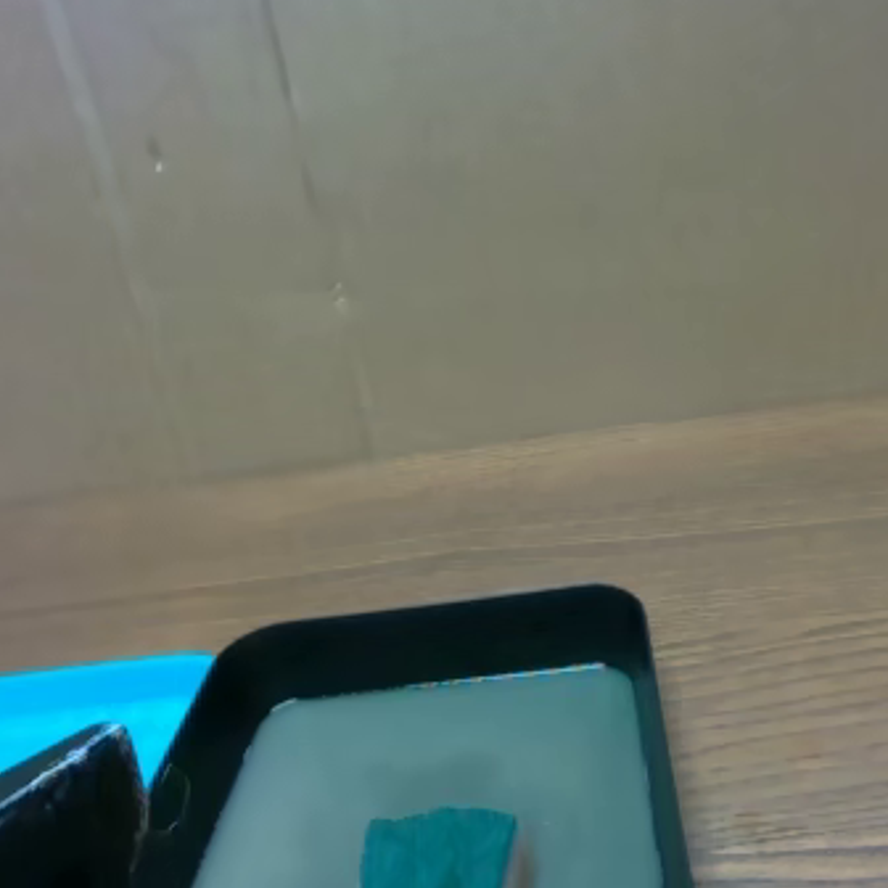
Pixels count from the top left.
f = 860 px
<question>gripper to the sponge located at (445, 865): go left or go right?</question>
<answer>left</answer>
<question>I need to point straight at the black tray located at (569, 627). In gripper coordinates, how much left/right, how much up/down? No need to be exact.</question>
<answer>It's 1 cm right and 15 cm down in the gripper's frame.</answer>
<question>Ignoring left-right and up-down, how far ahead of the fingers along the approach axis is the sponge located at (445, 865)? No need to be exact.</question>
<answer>12 cm from the fingertips.</answer>
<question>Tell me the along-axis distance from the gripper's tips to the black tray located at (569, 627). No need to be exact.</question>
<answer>About 24 cm.</answer>
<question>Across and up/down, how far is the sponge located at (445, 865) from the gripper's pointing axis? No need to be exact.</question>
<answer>Aligning the claw with the sponge located at (445, 865) in the gripper's frame takes 3 cm left and 16 cm down.</answer>
